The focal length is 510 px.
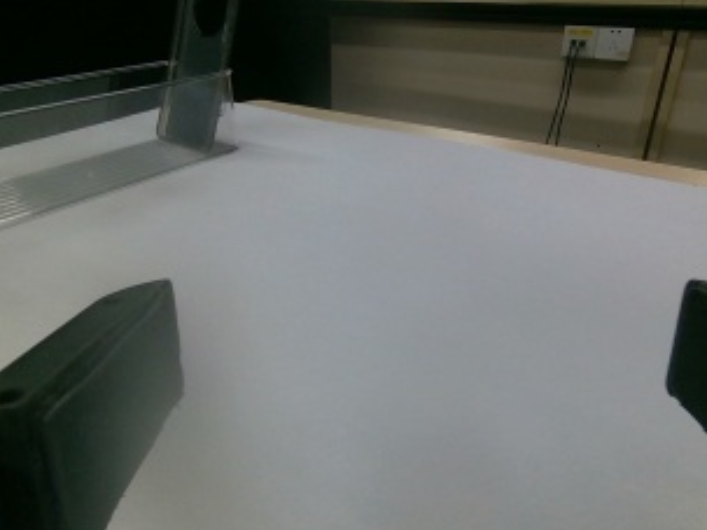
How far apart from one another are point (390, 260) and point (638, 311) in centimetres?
13.3

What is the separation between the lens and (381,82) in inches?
67.46

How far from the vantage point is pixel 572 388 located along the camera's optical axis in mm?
200

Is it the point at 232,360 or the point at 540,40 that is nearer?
the point at 232,360

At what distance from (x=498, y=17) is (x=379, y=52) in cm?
52.5

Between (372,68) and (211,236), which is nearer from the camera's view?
(211,236)

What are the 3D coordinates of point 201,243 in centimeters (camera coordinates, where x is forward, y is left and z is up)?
(32.7, 9.6, 1.3)

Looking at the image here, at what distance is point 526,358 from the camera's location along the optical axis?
0.218 metres

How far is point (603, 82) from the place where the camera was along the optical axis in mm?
1347

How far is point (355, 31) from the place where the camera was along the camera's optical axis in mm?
1684

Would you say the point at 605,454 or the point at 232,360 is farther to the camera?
the point at 232,360

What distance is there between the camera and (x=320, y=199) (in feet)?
1.250

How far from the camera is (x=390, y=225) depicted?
0.339 metres

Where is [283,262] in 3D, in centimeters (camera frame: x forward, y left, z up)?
(30.2, 4.1, 0.1)

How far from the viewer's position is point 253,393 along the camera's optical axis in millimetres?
209

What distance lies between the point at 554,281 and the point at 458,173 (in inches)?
6.81

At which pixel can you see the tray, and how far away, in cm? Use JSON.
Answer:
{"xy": [47, 159], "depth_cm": 36.6}

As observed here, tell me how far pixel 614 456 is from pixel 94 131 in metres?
0.389
